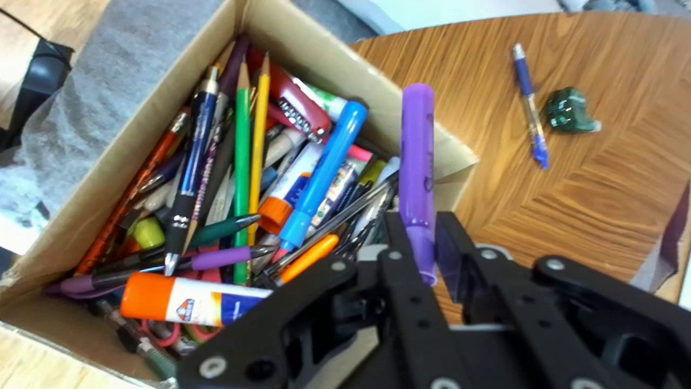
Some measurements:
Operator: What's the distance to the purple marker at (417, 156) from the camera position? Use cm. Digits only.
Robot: 19
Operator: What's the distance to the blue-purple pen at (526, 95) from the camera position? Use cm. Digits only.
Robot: 44
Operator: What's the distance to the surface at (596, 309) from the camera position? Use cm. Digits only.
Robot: 11
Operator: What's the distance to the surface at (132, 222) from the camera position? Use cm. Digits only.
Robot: 26
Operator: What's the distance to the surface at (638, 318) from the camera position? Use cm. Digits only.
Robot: 10
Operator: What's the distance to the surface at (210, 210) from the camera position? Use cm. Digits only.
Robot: 28
